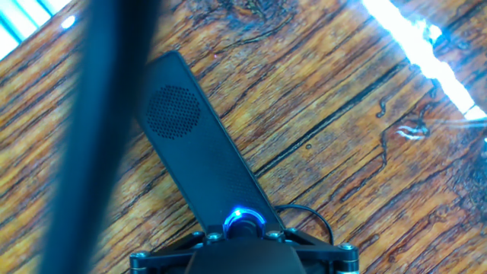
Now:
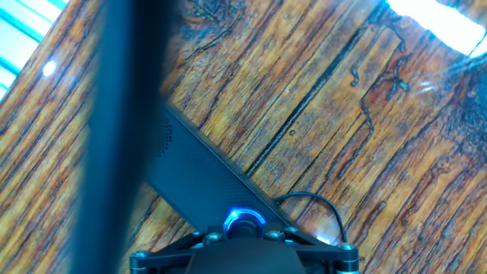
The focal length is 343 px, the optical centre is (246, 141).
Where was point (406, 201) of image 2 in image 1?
[398, 239]
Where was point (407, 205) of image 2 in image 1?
[398, 244]
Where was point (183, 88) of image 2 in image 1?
[214, 75]
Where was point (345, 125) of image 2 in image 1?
[360, 153]
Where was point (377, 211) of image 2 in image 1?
[368, 242]
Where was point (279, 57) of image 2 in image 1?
[315, 70]
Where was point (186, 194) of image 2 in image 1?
[196, 180]
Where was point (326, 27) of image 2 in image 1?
[368, 54]
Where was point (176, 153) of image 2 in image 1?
[197, 138]
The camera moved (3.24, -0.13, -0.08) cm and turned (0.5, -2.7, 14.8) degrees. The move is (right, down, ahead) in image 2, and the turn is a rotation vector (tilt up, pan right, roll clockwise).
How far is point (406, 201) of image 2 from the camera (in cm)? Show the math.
Same point in image 1: (398, 239)
Lens distortion: small
Corrected for the turn = (398, 239) rotated by (-0.5, 2.7, -14.8) degrees = (439, 199)
Shift in x = 439 − 406 = 33 px
Pixels from centre = 439 − 246 = 193 px
Depth = (focal length × move right − pixels from centre × move ahead) / shift = (343 × 3.24 − 193 × (-0.08)) / 33 = (1111.32 − (-15.44)) / 33 = 1126.76 / 33 = 34.1 cm
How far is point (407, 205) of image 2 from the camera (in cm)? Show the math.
Same point in image 1: (398, 244)
Lens distortion: small
Corrected for the turn = (398, 244) rotated by (-0.5, 2.7, -14.8) degrees = (440, 204)
Shift in x = 440 − 407 = 33 px
Pixels from centre = 440 − 246 = 194 px
Depth = (focal length × move right − pixels from centre × move ahead) / shift = (343 × 3.24 − 194 × (-0.08)) / 33 = (1111.32 − (-15.52)) / 33 = 1126.84 / 33 = 34.1 cm
